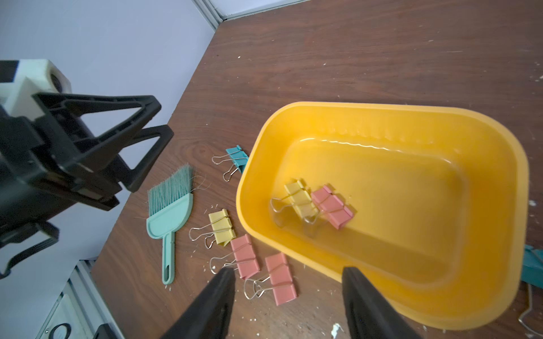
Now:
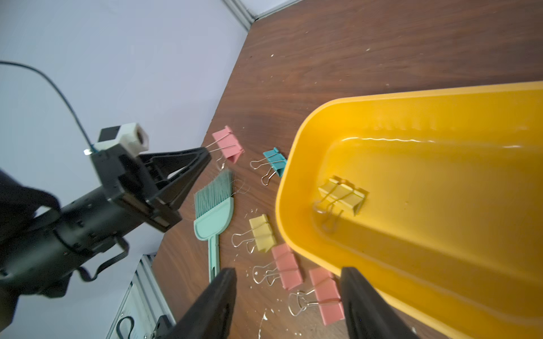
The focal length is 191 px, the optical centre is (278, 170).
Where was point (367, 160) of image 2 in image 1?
[319, 159]
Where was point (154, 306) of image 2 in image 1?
[92, 315]
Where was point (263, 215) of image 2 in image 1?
[223, 210]
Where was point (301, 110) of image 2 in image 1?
[265, 112]
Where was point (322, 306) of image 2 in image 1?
[275, 289]
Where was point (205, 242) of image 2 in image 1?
[159, 241]
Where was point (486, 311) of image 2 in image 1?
[401, 278]
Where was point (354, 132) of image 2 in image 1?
[309, 134]
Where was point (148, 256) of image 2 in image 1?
[87, 261]
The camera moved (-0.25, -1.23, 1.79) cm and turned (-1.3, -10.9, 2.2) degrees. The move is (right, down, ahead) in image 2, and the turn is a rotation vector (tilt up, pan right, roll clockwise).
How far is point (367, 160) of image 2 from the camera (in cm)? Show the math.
In image 1: (319, 159)
Lens distortion: small
Without the rotation = (319, 159) rotated by (1.3, 10.9, -2.2) degrees = (359, 151)
Shift in y = 151 − 160 = -9 px, too small to triangulate
Estimated depth ≈ 24.6 cm
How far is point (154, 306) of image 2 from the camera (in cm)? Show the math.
In image 1: (92, 315)
Lens distortion: small, but non-square pixels can throw off triangulation
Estimated depth ≈ 43.3 cm
